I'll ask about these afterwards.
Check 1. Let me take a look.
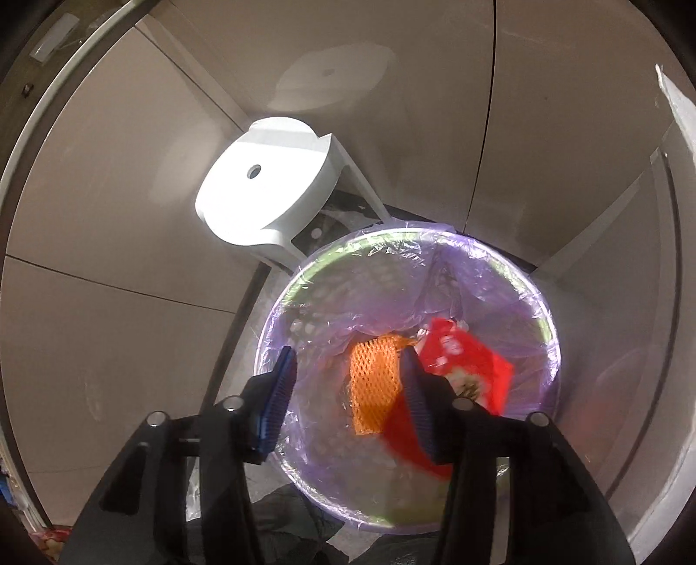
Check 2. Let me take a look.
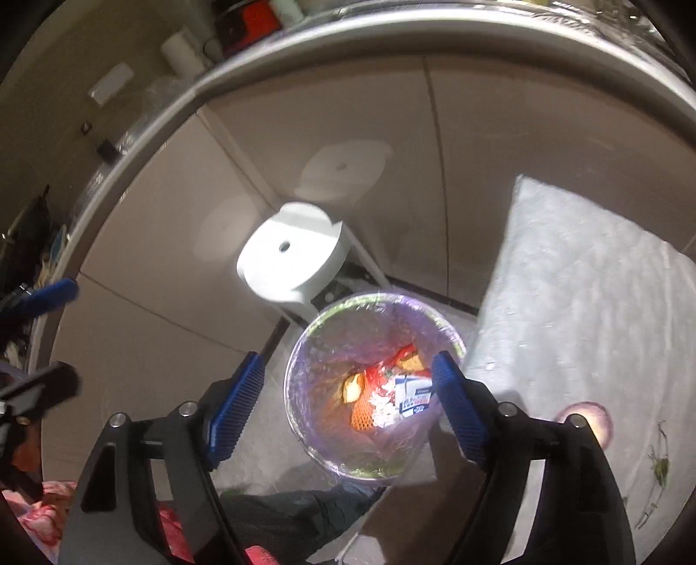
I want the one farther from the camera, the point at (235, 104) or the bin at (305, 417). point at (235, 104)
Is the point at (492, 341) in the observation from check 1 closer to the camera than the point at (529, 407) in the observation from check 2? no
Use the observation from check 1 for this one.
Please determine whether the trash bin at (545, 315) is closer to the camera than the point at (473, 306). yes
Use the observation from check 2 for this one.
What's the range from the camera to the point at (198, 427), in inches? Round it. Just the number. 3
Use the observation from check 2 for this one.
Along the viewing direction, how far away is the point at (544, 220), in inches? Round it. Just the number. 8
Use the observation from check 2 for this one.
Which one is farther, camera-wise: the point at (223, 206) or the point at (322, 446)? point at (223, 206)
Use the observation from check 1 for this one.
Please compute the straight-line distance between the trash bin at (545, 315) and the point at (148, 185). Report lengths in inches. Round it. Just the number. 25
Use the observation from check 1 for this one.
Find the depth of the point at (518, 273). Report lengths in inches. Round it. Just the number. 7
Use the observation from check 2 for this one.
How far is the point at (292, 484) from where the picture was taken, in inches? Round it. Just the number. 31
